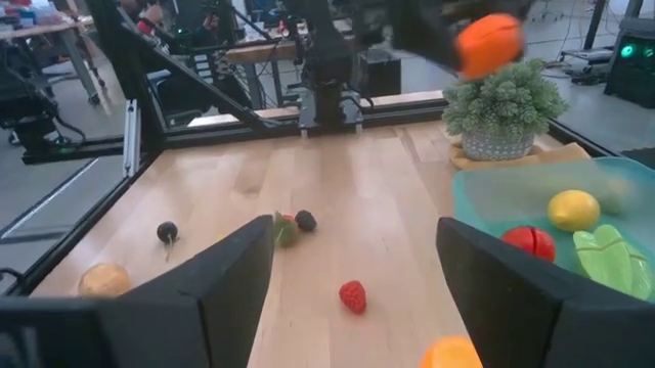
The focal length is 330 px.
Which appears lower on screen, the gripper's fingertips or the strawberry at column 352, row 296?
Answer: the strawberry at column 352, row 296
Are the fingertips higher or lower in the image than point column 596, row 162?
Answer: lower
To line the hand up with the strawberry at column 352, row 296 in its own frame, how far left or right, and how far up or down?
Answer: 12mm to the right, 146mm down
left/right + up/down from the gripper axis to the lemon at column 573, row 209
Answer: 239mm to the right, 88mm down
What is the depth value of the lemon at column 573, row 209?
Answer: 331mm
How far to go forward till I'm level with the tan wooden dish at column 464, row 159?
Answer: 362mm
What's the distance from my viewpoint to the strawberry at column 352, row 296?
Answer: 296mm
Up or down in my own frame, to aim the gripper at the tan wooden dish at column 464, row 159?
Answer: down
